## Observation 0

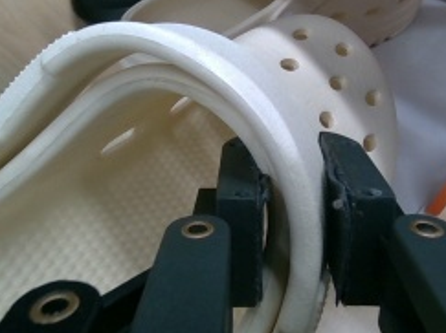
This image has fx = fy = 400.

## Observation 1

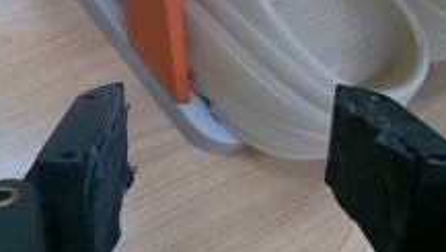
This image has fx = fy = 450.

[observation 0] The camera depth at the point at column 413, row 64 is 30 centimetres.
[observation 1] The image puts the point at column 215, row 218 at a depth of 19 centimetres.
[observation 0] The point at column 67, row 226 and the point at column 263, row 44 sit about 11 centimetres from each other.
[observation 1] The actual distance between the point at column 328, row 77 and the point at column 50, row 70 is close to 12 centimetres.
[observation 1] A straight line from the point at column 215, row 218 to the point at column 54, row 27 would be 11 centimetres long.
